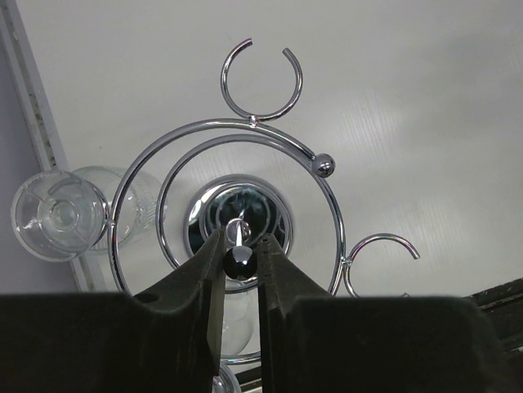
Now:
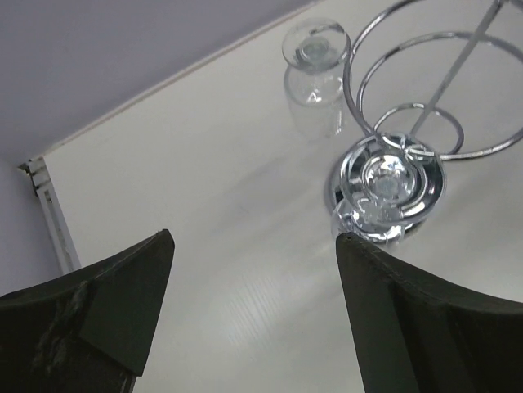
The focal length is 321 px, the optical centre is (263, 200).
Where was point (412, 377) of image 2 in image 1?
on the gripper
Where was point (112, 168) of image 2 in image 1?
out of view
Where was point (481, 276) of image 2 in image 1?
[439, 169]
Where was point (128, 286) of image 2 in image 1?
on the gripper
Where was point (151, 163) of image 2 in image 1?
out of view
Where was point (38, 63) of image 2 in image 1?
out of view
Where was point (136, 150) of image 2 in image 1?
out of view
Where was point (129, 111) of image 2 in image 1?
out of view
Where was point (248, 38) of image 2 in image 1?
out of view
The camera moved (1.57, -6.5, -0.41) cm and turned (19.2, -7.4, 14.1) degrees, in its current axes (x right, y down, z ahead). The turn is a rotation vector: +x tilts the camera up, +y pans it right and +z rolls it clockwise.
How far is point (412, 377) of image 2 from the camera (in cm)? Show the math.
In image 1: it moves with the camera, so can't triangulate
Estimated depth ≈ 7.6 cm
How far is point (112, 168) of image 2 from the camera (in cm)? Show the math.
In image 1: out of view, so can't triangulate
Estimated depth ≈ 53.4 cm
